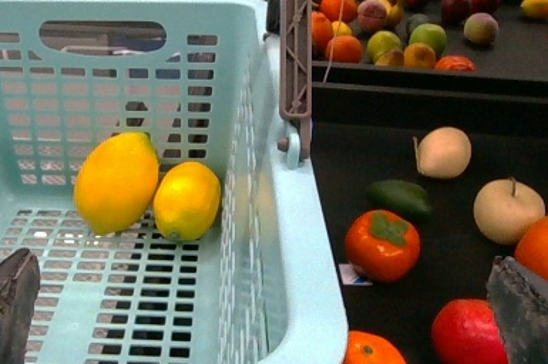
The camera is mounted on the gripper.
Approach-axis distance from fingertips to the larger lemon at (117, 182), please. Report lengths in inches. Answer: about 12.2 in
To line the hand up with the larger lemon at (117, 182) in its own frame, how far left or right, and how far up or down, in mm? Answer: 85 mm to the left and 181 mm down
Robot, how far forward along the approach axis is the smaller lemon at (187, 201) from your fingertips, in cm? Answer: about 30.1 cm
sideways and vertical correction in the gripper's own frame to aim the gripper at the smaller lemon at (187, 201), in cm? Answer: 2.9 cm to the left and 19.2 cm down
